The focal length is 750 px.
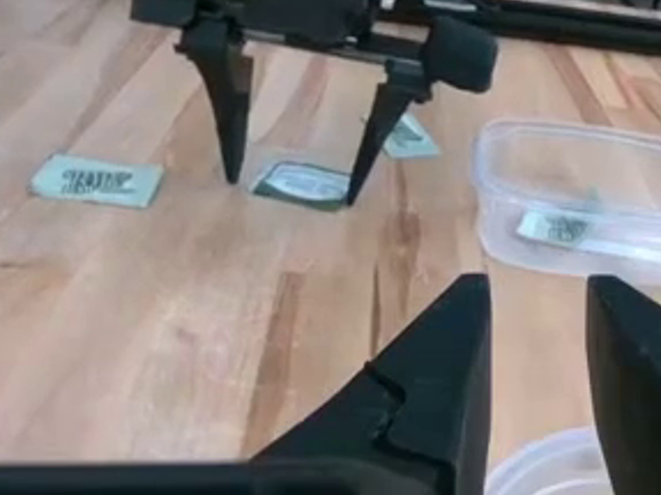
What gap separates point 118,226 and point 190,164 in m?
0.07

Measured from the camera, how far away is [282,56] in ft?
2.00

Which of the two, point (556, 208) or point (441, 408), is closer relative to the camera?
point (441, 408)

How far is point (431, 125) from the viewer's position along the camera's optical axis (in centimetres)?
51.7

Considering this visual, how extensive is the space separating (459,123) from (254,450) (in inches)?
12.40

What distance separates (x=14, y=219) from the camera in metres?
0.39

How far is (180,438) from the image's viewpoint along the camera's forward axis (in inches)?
11.15

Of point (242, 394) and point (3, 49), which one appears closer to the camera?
point (242, 394)

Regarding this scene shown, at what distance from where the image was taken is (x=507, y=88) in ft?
1.94

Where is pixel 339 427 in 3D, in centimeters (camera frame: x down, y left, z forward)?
(1.5, -0.1, 6.6)

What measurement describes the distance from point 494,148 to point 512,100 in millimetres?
150

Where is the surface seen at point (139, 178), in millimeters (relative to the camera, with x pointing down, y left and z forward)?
(-38, 100, 434)

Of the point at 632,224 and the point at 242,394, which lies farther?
the point at 632,224

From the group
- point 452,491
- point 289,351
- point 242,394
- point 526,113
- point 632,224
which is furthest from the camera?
point 526,113

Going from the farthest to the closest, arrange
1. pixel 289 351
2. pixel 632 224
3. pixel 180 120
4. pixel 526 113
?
pixel 526 113 > pixel 180 120 > pixel 632 224 > pixel 289 351

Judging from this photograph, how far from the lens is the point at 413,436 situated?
6.3 cm

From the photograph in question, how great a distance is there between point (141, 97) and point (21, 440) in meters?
0.29

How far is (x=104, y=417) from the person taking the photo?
29.1 cm

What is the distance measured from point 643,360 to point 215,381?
0.24m

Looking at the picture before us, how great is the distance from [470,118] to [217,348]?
0.29 m

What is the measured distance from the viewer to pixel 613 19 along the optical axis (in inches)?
28.87

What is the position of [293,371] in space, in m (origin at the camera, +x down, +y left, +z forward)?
(0.049, 0.013, 0.312)

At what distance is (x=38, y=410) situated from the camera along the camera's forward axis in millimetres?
293
